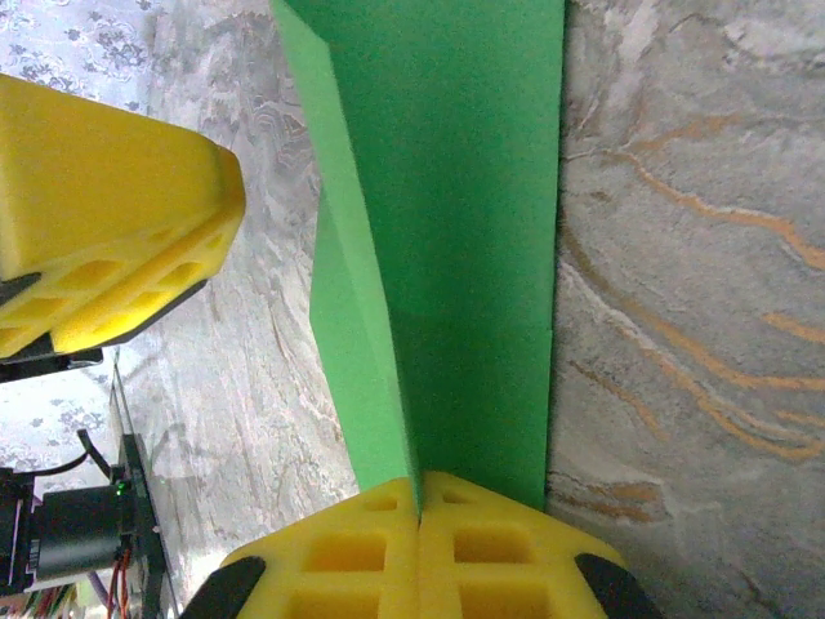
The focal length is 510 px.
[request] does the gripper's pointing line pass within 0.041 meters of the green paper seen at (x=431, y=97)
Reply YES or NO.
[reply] NO
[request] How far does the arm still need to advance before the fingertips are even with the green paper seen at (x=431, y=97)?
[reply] 36 millimeters
